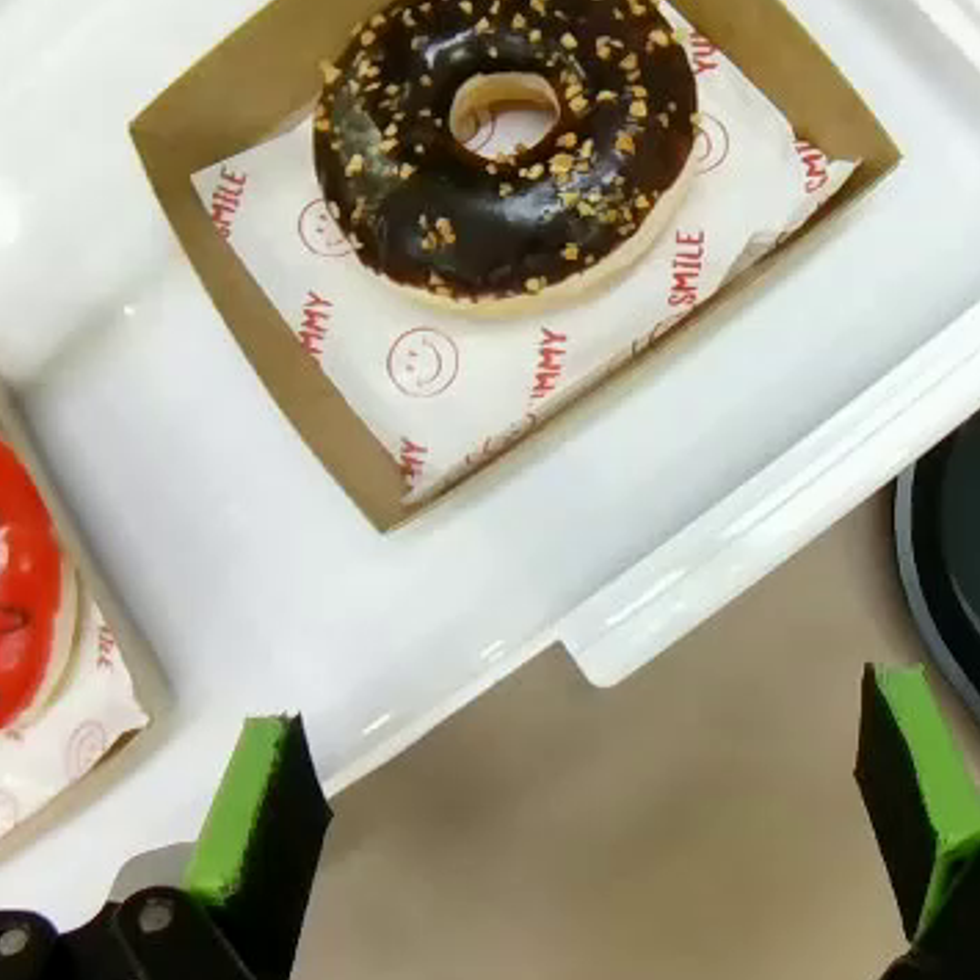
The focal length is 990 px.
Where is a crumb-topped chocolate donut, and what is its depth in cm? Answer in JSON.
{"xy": [542, 26], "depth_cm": 21.9}
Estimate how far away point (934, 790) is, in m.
0.11
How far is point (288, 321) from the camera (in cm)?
24.7
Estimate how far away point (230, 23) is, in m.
0.28
